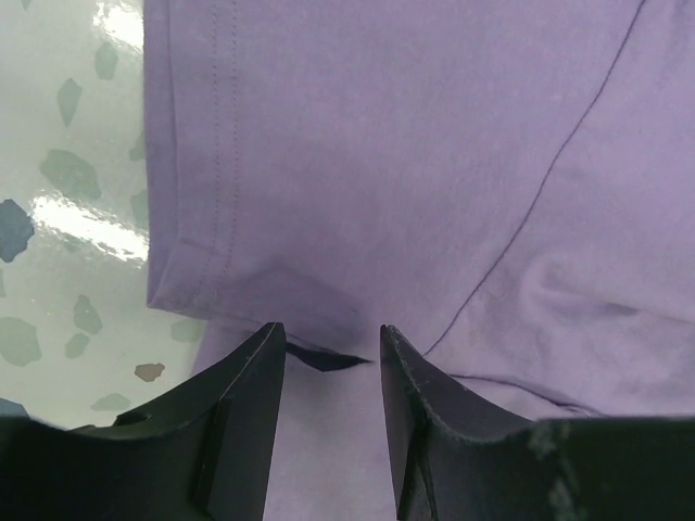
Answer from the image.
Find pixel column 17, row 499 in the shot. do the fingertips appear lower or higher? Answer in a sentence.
The fingertips are higher in the shot.
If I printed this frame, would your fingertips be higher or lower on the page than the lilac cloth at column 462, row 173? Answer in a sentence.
In the frame, the fingertips appear lower than the lilac cloth at column 462, row 173.
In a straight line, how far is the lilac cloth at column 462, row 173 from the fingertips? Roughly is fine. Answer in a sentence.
That's about 0.09 m.
